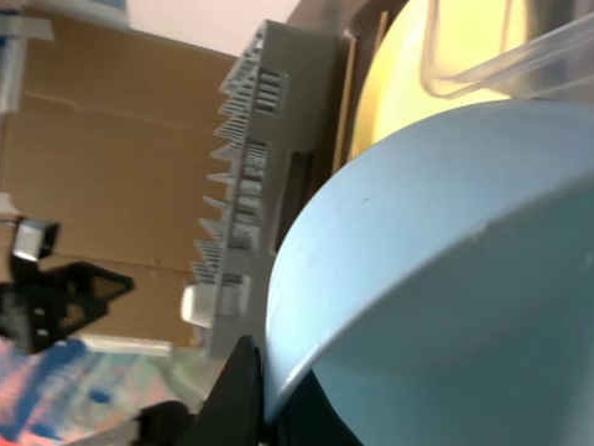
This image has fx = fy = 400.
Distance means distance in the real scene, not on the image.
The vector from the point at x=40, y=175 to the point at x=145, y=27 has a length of 464 millimetres.
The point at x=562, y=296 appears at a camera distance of 138 millimetres.
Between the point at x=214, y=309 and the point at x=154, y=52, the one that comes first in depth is the point at x=214, y=309.
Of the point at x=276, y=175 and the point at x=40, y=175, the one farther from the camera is the point at x=40, y=175.
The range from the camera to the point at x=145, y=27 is 1003 millimetres.
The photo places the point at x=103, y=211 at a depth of 996 millimetres.
